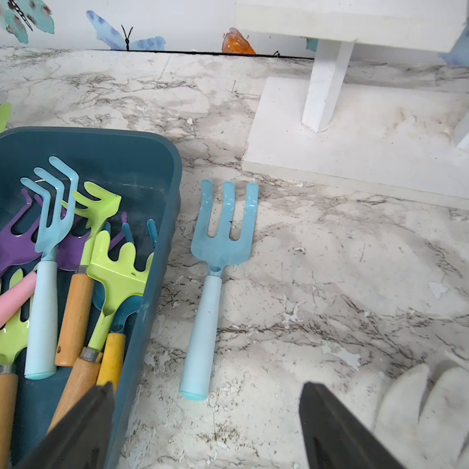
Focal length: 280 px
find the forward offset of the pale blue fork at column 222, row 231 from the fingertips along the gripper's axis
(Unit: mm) 216
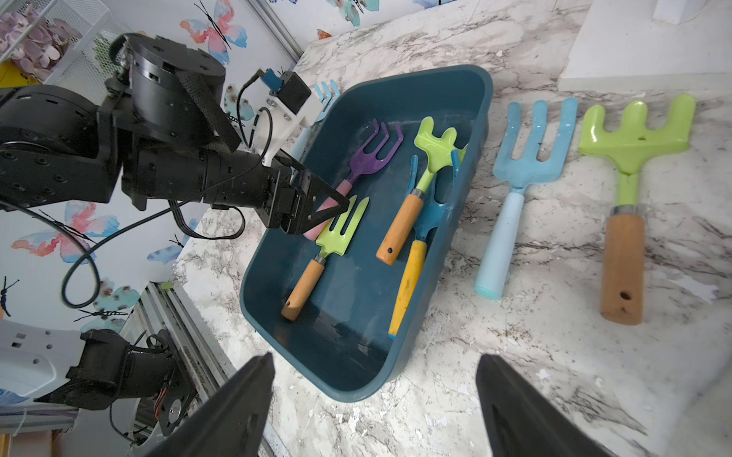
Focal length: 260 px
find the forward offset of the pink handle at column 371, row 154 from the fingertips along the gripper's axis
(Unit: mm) 336
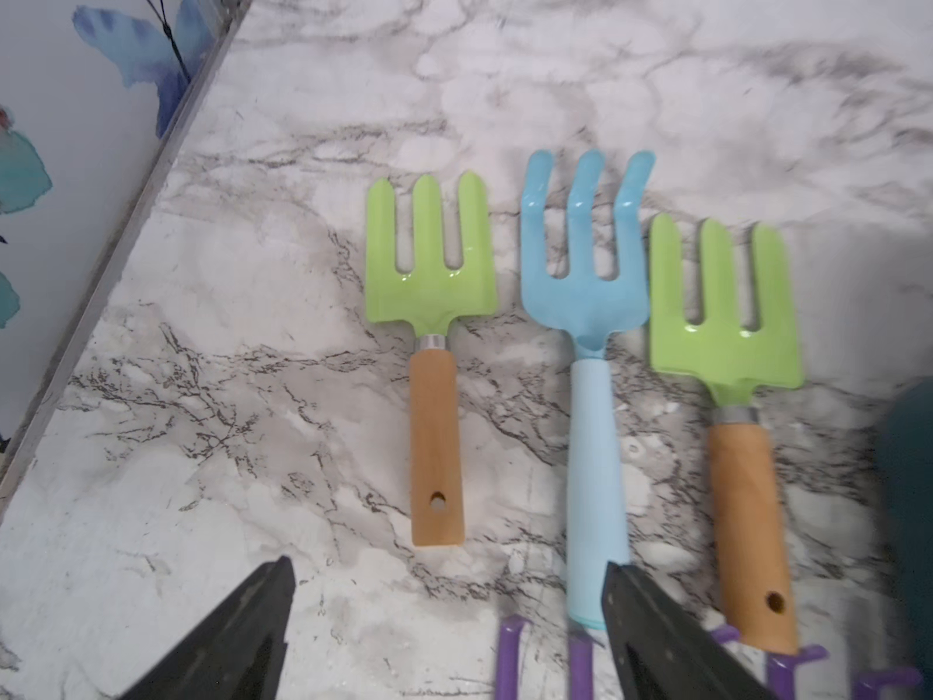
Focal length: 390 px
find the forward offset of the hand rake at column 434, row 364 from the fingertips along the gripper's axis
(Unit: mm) 97
